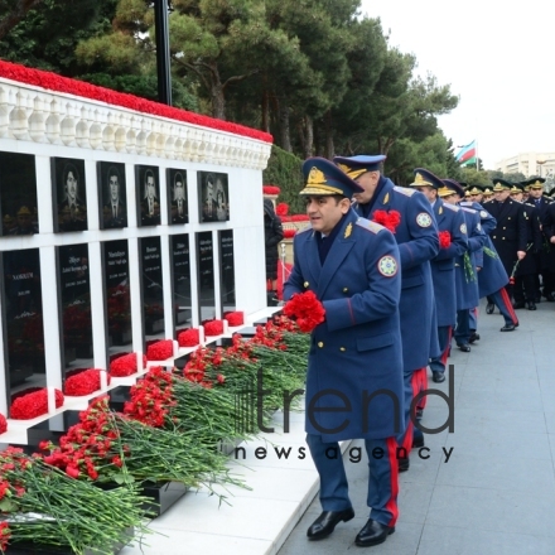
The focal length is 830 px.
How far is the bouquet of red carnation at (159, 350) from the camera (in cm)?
919.5
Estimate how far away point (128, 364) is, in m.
8.375
